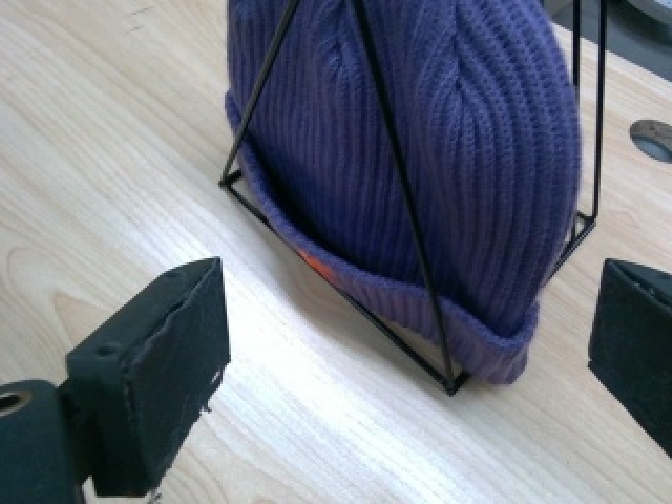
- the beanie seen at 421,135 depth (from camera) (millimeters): 168
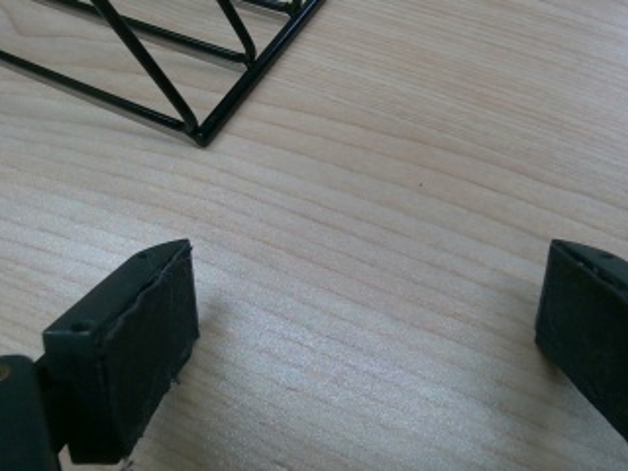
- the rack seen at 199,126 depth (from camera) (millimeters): 127
